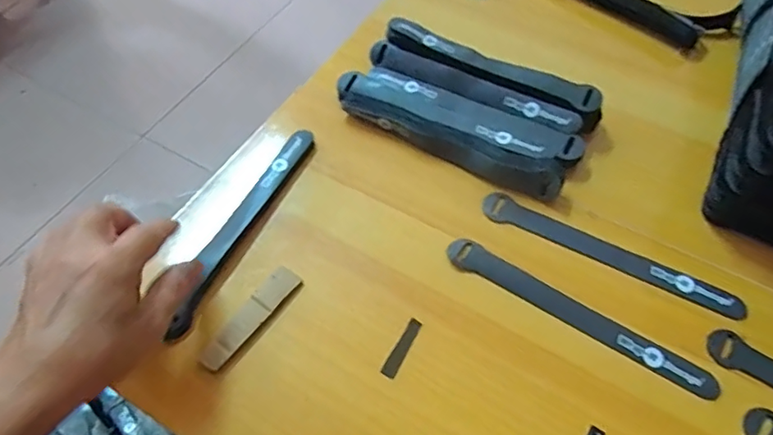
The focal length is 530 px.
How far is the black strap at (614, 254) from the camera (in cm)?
40.3
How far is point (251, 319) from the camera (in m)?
0.373
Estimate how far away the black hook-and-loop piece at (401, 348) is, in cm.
36.5
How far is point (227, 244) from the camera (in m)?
0.409
